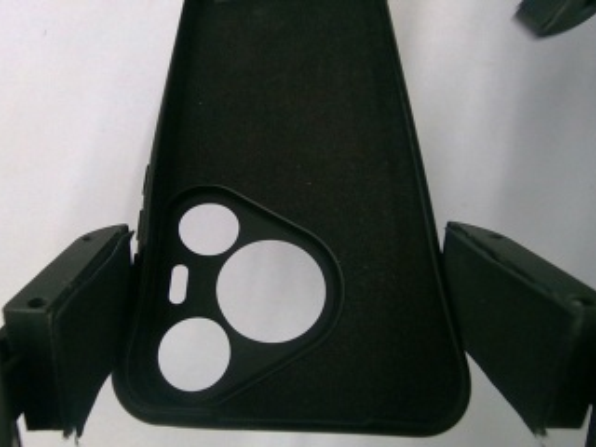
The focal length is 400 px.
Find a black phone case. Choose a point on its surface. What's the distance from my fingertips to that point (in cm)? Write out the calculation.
Where the fingertips would meet: at (281, 246), depth ≈ 11.2 cm
Black phone case: at (285, 142), depth ≈ 11.5 cm
Forward = object depth − fingertip depth = 11.5 − 11.2 = 0.3 cm
Right of the fingertips ≈ 0.2 cm
Down from the fingertips ≈ -3.0 cm
Straight-line distance = √(forward² + right² + down²) = √(0.3² + 0.2² + (-3.0)²) = 3.0 cm
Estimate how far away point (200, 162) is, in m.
0.11
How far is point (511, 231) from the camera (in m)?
0.19
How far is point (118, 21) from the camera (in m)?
0.28
